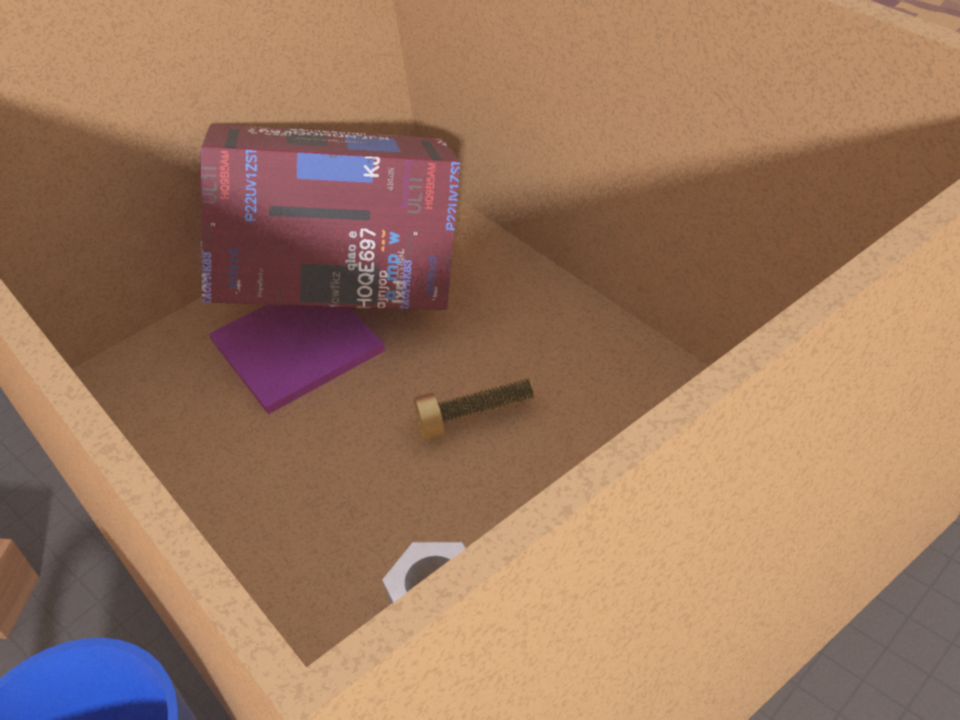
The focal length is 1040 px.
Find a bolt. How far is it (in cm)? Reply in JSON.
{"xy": [467, 405], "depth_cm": 52.6}
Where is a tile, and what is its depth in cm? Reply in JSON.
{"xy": [294, 349], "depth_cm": 58.0}
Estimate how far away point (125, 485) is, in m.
0.245
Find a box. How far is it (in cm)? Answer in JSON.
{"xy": [326, 218], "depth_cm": 53.5}
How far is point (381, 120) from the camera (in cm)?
64.8
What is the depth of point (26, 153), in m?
0.514
